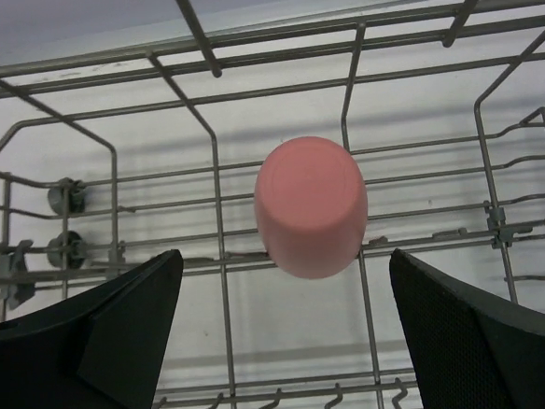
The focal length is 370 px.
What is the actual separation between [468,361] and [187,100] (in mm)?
216

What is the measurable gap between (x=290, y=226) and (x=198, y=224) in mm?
167

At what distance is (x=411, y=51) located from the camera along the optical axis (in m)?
0.34

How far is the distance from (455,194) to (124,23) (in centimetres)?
35.5

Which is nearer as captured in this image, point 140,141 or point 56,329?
point 56,329

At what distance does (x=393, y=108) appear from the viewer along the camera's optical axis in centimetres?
32.9

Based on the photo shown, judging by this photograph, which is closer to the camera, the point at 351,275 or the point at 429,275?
the point at 429,275

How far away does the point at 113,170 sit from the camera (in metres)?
0.32

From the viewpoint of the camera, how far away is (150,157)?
34.4 cm

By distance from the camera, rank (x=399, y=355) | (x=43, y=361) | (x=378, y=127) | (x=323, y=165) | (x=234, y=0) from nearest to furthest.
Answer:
(x=43, y=361)
(x=323, y=165)
(x=399, y=355)
(x=378, y=127)
(x=234, y=0)

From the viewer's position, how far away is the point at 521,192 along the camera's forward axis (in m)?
0.30

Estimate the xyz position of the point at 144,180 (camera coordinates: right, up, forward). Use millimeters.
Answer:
(-118, 22, 342)

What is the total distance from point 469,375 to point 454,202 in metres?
0.26

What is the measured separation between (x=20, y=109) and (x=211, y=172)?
0.672 ft

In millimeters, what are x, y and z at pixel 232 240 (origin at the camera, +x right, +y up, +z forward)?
(-35, -32, 325)

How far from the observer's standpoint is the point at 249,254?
1.050 feet

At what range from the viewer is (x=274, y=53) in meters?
0.20

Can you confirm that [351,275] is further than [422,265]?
Yes

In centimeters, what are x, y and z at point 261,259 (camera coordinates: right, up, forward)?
(-0.9, -4.6, 31.1)

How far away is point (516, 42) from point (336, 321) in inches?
11.94

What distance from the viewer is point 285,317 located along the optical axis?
31.1 cm

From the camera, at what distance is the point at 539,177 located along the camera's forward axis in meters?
0.30

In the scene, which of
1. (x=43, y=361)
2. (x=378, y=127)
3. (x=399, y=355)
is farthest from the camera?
(x=378, y=127)
